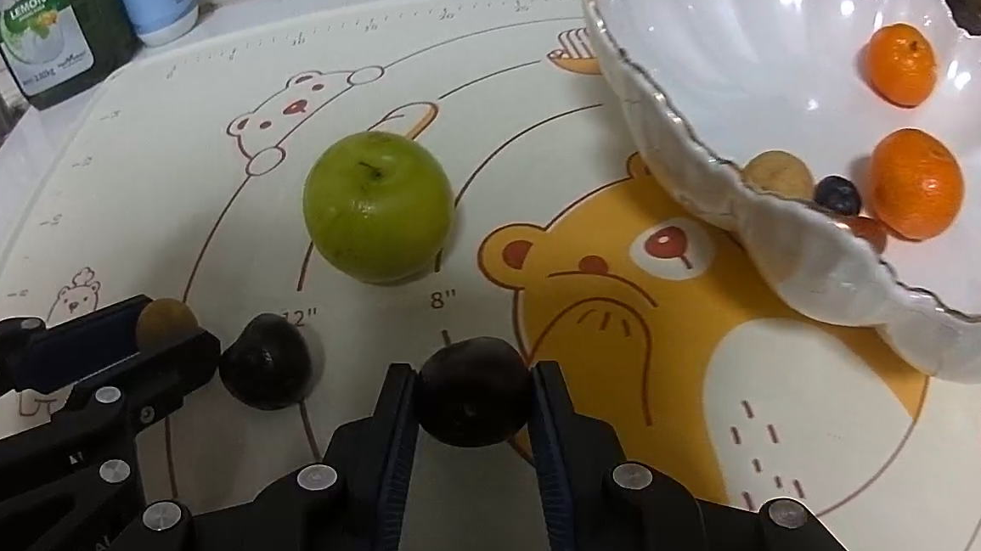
Explaining to a person looking back at the camera: is the dark plum on their left or right relative to the dark berry?
A) right
B) left
A)
Is it correct to say that the dark plum sits nearer to the camera than the small brown fruit near (776, 175)?
A) yes
B) no
A)
Suppose the arm on whichever side of the frame is closer handles the white scalloped bowl near (736, 56). Is that the right-side arm?
A) yes
B) no
A)
If I tell a helper to swap the dark plum with the dark berry, in which direction would they carry the dark plum across the image, right or left?
A) right
B) left
A)
Advising a photographer using on-camera flash on two matching objects: which risks being underexposed, the small brown fruit near (776, 175) or the dark plum?
A) the small brown fruit
B) the dark plum
A)
